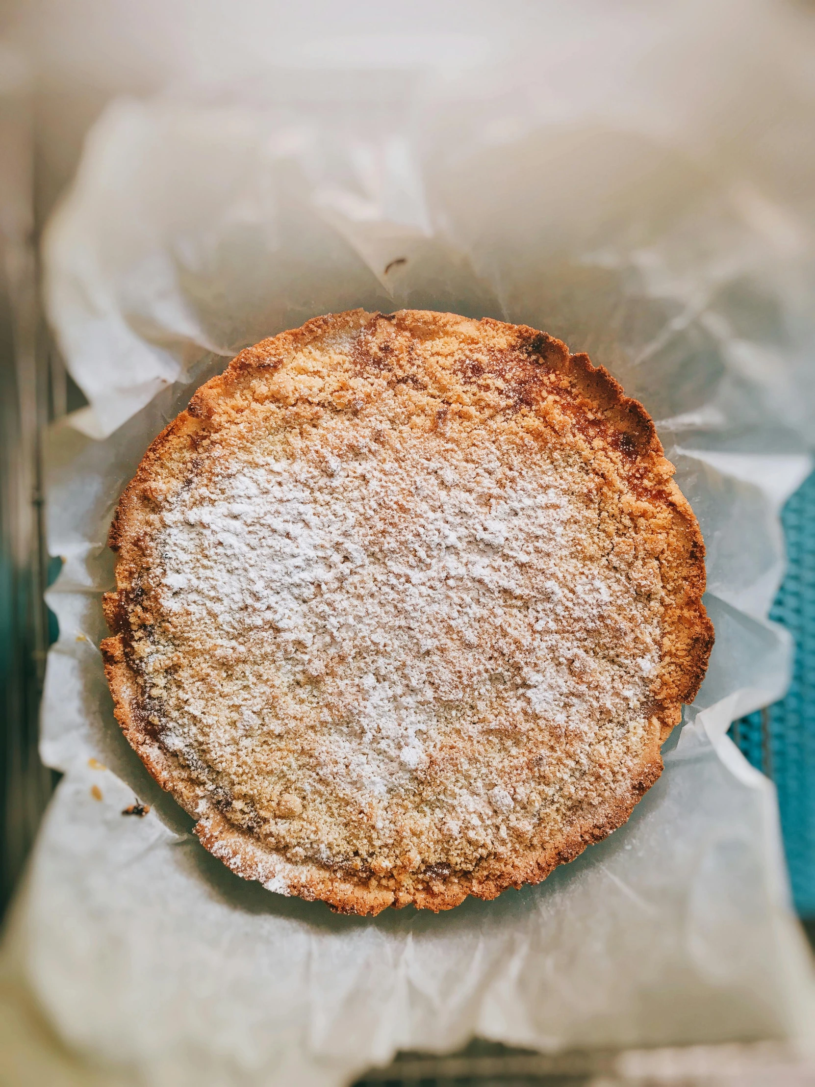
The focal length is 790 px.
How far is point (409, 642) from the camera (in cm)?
31.5
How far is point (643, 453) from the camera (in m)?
0.327
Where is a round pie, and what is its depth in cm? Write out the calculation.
Location: (406, 610)
Endpoints: (198, 832), (615, 384)
Size in pixels = sqrt((615 - 198)^2 + (832 - 384)^2) = 612 px
Real size: about 24.5 cm
Distance from the camera = focal length * real size / size in pixels = 790 * 24.5 / 612 = 31.6 cm
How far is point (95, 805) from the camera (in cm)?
32.3
